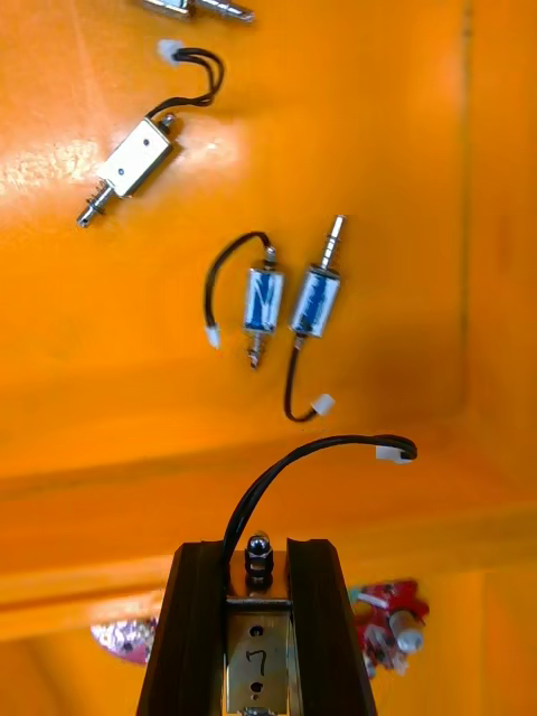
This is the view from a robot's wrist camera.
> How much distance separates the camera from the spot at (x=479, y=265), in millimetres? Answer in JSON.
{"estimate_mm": 194}
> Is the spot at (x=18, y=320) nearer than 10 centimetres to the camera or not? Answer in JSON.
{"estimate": false}
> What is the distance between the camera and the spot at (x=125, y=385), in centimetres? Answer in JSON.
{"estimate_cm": 22.1}
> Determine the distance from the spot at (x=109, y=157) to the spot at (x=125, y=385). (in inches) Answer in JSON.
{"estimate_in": 4.2}
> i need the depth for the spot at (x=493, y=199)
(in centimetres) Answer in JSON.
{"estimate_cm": 17.6}
